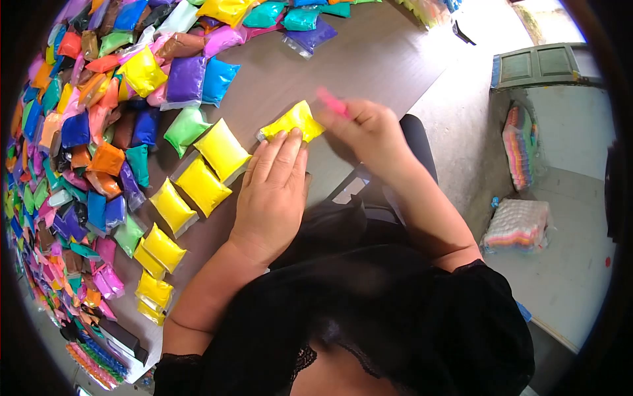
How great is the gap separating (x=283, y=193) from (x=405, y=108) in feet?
0.75

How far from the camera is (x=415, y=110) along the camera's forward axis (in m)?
0.93

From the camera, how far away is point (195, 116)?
0.687 feet

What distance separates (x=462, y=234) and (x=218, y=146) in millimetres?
369

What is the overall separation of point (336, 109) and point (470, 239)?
0.936ft

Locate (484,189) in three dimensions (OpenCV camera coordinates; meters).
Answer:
(1.425, -0.019, 1.243)

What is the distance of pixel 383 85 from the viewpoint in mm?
266

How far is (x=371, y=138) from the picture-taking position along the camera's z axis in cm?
20.5

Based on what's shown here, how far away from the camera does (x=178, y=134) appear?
0.667 feet

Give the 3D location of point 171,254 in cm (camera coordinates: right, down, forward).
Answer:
(-21.2, 9.3, 23.6)

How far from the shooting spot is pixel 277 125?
0.24m

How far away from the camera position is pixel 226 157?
0.24m

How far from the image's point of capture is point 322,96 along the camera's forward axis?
0.704ft

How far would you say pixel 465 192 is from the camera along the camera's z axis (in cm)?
116.1

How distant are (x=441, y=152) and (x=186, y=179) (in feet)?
4.15

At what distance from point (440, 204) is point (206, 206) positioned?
1.032ft

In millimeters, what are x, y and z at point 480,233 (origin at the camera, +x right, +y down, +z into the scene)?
(1450, 361, 1290)
